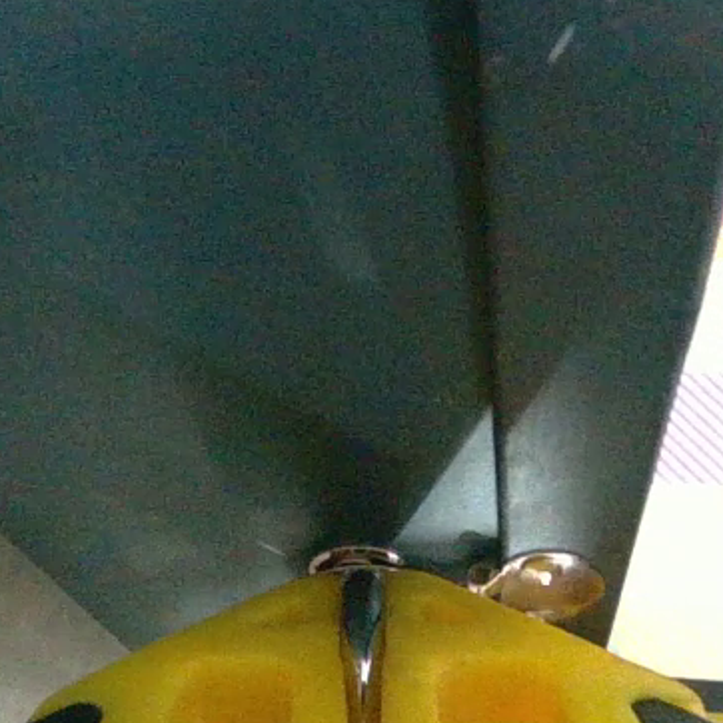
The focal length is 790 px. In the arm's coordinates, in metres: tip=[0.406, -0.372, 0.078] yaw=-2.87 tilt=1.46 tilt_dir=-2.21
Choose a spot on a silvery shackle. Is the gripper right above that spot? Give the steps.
Silvery shackle: at (358, 626)
Where the gripper would land: (360, 620)
Offset right in the picture ~ -0.018 m
Offset up in the picture ~ 0.002 m
Picture right, in the arm's axes = (cos(yaw), sin(yaw)) = (cos(-2.87), sin(-2.87)) = (-0.963, -0.268)
Picture up, in the arm's axes = (-sin(yaw), cos(yaw)) = (0.268, -0.963)
Move = offset right * picture right + offset up * picture up = -0.018 * (-0.963, -0.268) + 0.002 * (0.268, -0.963) = (0.018, 0.003) m
Target = tip + move = (0.406, -0.372) + (0.018, 0.003) = (0.424, -0.369) m
Distance to move = sqrt(0.018**2 + 0.003**2) = 0.018 m
Lined up (within 0.02 m)? 0.018 < 0.02, so yes
